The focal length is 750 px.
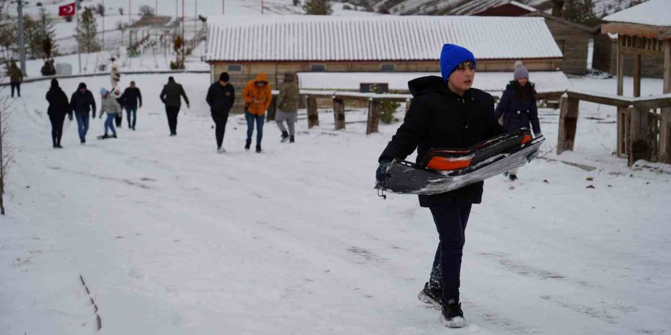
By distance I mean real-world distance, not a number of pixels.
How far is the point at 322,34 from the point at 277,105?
21319 millimetres

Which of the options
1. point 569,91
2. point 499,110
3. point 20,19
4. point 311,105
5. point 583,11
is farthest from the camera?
point 583,11

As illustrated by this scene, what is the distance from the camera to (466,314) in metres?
5.45

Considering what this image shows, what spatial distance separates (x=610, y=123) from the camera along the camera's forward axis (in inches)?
744

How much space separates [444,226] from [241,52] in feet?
105

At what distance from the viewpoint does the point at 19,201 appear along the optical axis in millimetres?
10000

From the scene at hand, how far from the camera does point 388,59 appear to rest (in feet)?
118

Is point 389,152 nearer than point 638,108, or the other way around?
point 389,152

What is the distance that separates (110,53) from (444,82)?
6449 cm

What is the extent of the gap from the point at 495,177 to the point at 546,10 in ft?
222

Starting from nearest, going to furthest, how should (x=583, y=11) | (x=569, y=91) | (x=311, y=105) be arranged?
(x=569, y=91), (x=311, y=105), (x=583, y=11)

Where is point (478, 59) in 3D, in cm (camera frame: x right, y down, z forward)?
(670, -506, 3500)

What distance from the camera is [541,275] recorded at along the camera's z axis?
258 inches

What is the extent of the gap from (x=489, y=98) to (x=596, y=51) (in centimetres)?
4877

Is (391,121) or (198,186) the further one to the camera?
(391,121)

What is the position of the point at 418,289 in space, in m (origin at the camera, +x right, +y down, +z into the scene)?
(0.68, 1.00, 6.13)

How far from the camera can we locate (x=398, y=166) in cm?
494

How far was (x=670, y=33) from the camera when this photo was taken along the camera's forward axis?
11469 millimetres

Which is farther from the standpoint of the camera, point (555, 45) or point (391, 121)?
point (555, 45)

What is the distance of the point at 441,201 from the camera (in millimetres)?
5035

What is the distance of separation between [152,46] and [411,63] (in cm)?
3756

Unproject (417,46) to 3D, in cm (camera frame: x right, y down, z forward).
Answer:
(403, -596, 3678)

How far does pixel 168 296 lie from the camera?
590 centimetres
